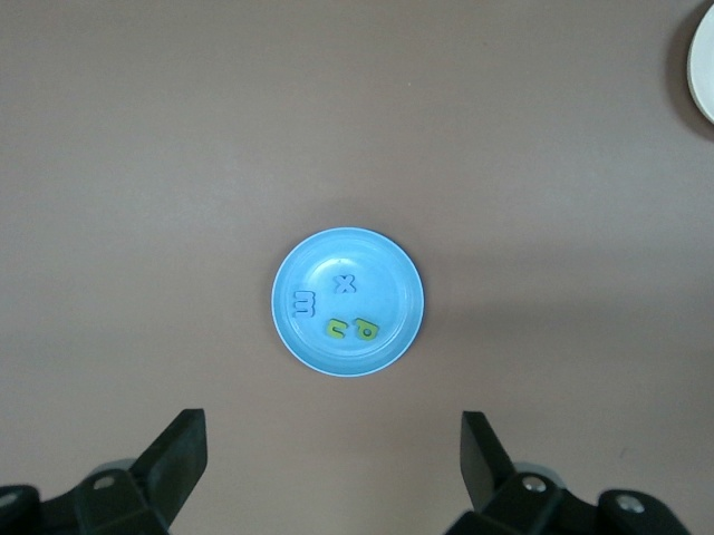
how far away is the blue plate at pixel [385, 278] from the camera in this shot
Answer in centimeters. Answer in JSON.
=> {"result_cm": 58.6}
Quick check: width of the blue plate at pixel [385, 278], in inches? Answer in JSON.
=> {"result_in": 7.9}
